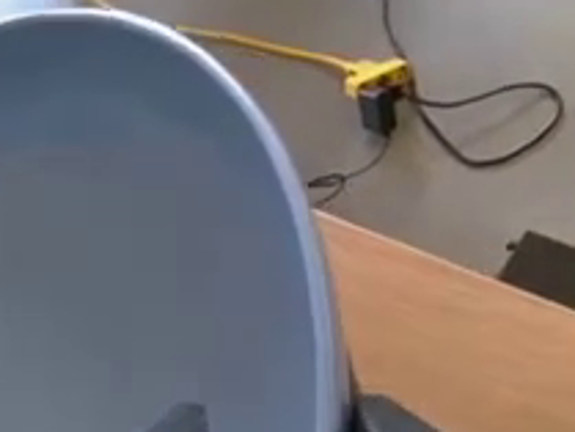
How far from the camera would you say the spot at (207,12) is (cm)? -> 184.5cm
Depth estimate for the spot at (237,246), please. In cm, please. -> 14.8cm
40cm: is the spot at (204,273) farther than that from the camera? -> Nope
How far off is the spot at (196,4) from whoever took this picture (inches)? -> 73.6in
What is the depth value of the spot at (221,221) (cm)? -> 15.2cm
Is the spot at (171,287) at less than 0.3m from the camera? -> Yep
